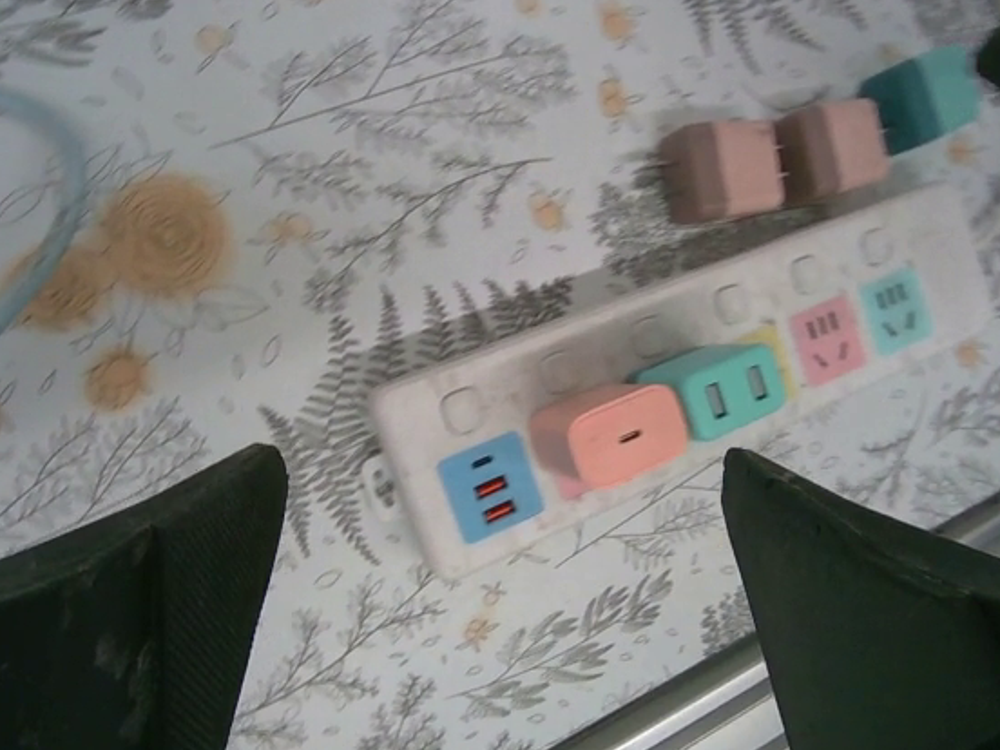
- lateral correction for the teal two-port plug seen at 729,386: Right
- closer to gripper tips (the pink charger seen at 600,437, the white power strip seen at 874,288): The pink charger
